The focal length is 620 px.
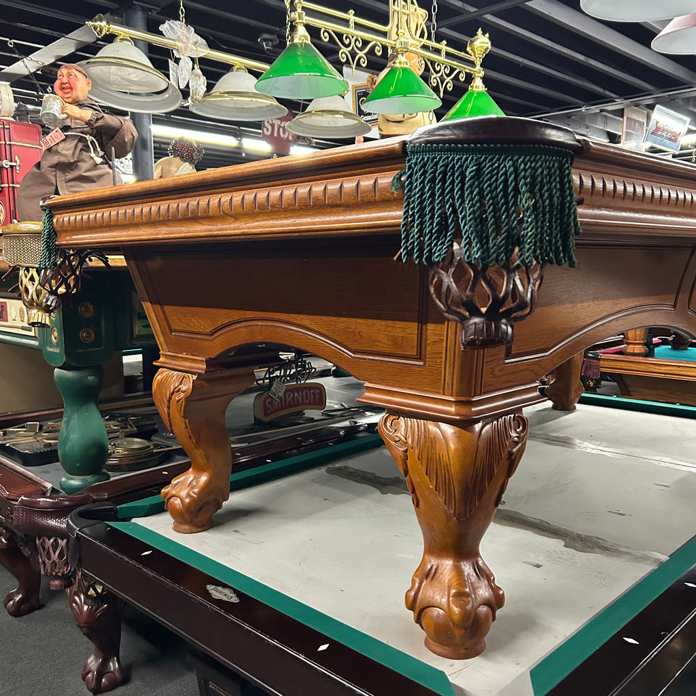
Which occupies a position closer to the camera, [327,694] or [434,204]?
[434,204]

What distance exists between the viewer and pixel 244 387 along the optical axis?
4.39ft

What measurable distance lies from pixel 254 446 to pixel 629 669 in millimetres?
1201

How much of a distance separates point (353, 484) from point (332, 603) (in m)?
0.62

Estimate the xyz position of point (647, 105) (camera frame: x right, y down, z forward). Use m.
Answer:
(3.92, -3.18, 8.05)

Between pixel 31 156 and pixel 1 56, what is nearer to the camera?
pixel 31 156

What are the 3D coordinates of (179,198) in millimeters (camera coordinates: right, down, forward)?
(-266, -236, 968)

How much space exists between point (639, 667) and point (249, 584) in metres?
0.58

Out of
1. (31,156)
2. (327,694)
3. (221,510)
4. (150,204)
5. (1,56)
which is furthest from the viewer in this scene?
(1,56)

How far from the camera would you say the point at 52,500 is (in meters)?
1.37

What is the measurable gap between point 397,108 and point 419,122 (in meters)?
1.52

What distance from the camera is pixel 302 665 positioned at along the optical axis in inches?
31.2

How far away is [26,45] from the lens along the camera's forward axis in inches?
227

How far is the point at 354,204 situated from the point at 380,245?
0.36ft

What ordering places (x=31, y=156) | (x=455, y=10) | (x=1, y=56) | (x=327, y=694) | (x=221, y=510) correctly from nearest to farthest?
1. (x=327, y=694)
2. (x=221, y=510)
3. (x=31, y=156)
4. (x=455, y=10)
5. (x=1, y=56)

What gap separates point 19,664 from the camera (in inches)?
53.9

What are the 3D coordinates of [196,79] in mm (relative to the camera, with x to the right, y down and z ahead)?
(-830, -1469, 3365)

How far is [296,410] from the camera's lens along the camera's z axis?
2.48 m

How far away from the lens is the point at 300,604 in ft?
3.12

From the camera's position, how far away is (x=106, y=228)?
114cm

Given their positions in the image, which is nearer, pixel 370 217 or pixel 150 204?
pixel 370 217

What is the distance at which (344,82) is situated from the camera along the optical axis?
3066 millimetres

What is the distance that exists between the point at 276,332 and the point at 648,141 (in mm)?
7308
